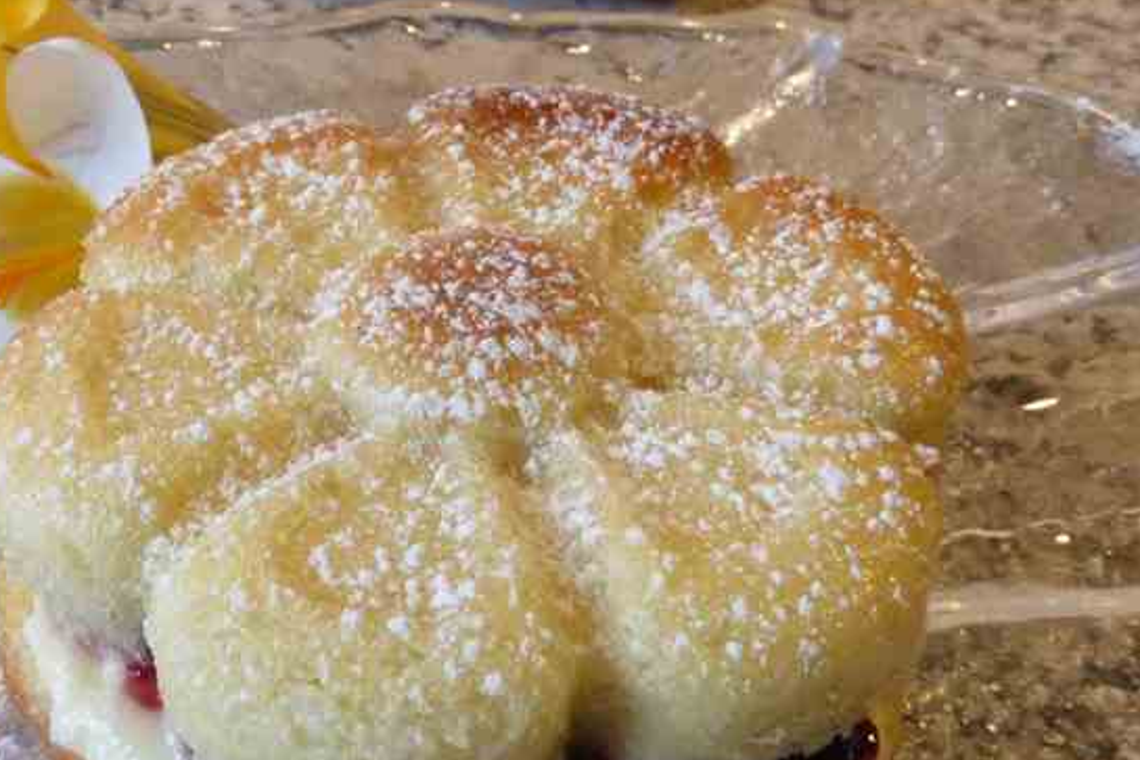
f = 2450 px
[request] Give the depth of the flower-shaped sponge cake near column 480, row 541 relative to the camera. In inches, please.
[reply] The camera's distance to the flower-shaped sponge cake near column 480, row 541 comes out to 7 in.
